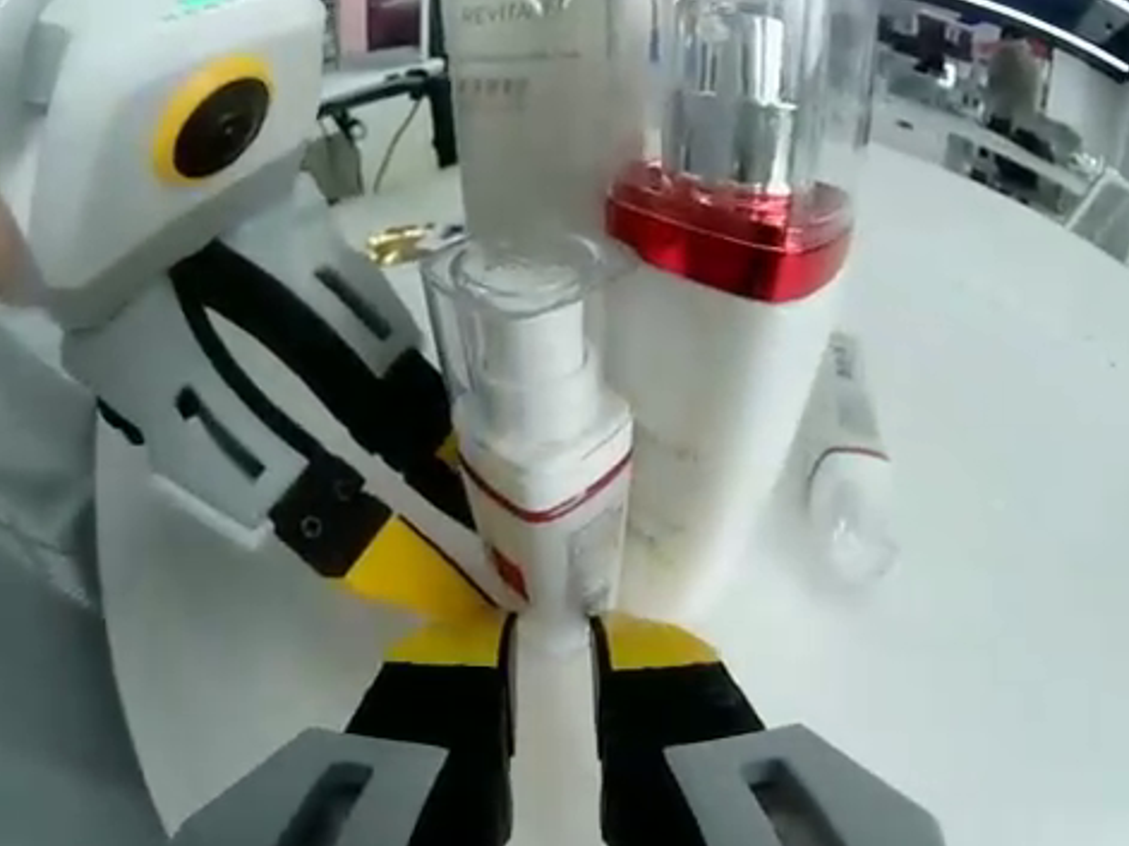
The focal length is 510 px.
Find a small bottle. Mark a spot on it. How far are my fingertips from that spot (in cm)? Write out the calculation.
Where the fingertips would meet: pixel (599, 598), depth ≈ 12.8 cm
Small bottle: pixel (542, 430), depth ≈ 8.1 cm
Ahead = object depth - fingertip depth = 8.1 - 12.8 = -4.7 cm
Right of the fingertips ≈ -1.4 cm
Down from the fingertips ≈ -4.9 cm
Distance = sqrt(ahead^2 + right^2 + down^2) = sqrt((-4.7)^2 + (-1.4)^2 + (-4.9)^2) = 6.9 cm
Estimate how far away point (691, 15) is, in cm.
5.8
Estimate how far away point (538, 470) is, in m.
0.08
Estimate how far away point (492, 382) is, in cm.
7.8
